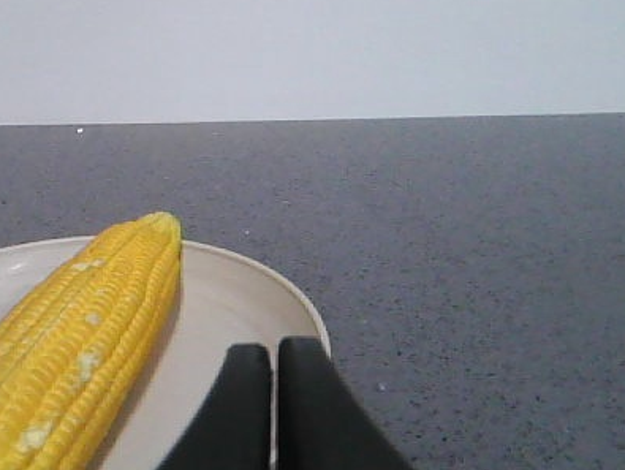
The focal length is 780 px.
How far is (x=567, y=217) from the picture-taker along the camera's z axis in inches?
18.00

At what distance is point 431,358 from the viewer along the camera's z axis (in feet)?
1.06

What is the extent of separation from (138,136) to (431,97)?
0.783 feet

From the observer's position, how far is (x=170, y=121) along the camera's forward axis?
0.64 metres

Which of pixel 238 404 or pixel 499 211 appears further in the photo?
pixel 499 211

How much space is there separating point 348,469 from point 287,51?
1.855 feet

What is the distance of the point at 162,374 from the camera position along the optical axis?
0.30 m

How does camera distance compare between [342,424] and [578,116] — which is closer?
[342,424]

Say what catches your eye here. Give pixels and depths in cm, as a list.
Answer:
- cob (41, 380): 24.4 cm

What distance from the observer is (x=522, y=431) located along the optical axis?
0.28 m

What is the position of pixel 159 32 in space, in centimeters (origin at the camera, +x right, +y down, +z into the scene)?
(-12.1, -16.0, 60.7)

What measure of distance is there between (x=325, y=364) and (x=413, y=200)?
376 millimetres

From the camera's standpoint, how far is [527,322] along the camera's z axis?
351 mm

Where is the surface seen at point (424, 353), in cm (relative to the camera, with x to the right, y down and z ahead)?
(4.6, 4.8, 32.7)

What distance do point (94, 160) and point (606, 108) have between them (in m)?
0.41

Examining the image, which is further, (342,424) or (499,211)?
(499,211)

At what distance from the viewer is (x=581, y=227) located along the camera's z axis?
1.462 ft

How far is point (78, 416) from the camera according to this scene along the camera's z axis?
0.24 meters
